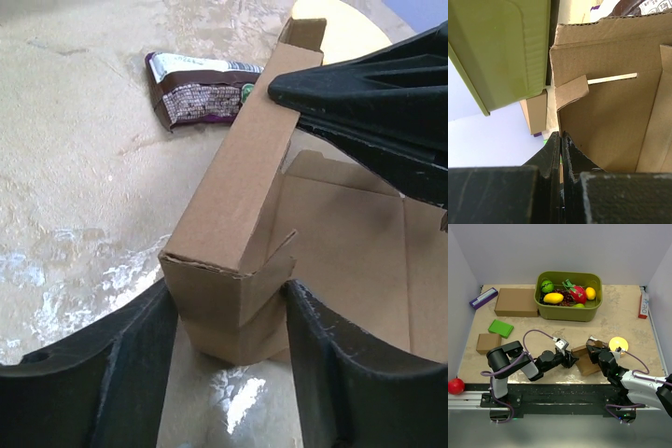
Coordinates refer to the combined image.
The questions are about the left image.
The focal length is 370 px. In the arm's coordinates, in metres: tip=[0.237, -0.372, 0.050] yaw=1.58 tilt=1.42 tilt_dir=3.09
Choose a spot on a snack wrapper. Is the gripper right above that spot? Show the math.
Snack wrapper: pixel (195, 89)
Where the gripper would land: (206, 318)
Gap right in the picture ≈ -0.023 m
Gap up in the picture ≈ 0.130 m
Picture right, in the arm's axes = (cos(yaw), sin(yaw)) = (cos(1.58), sin(1.58)) = (-0.009, 1.000)
Picture up, in the arm's axes = (-sin(yaw), cos(yaw)) = (-1.000, -0.009)
Move = gap right × picture right + gap up × picture up = -0.023 × (-0.009, 1.000) + 0.130 × (-1.000, -0.009) = (-0.130, -0.024) m
New position = tip + move = (0.237, -0.372) + (-0.130, -0.024) = (0.107, -0.396) m
Distance to move = √((-0.130)² + (-0.024)²) = 0.132 m
Lined up (within 0.02 m)? 0.132 ≥ 0.02, so no
